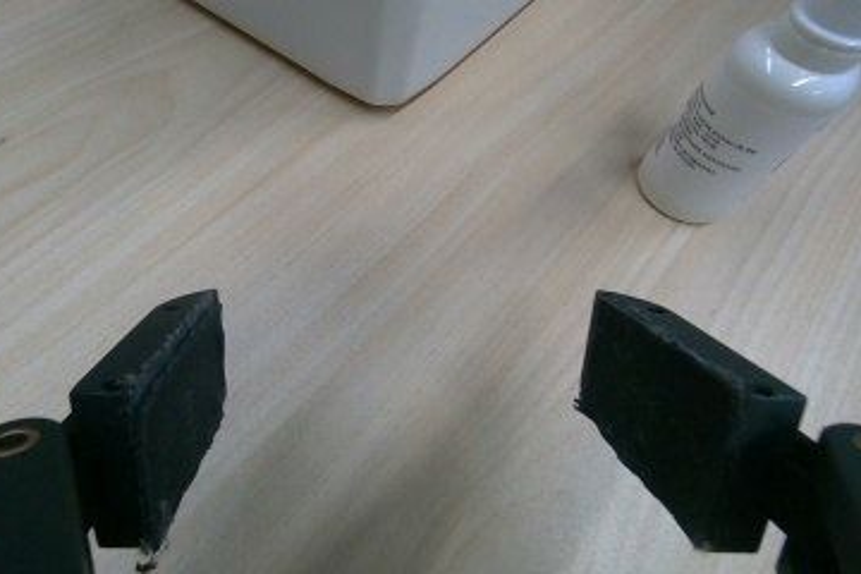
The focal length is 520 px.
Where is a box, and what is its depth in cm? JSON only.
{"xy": [367, 37], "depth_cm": 15.3}
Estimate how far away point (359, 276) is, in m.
0.152
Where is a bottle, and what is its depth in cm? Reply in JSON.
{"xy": [745, 118], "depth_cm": 13.4}
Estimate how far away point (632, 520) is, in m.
0.126
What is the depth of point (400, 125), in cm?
18.1
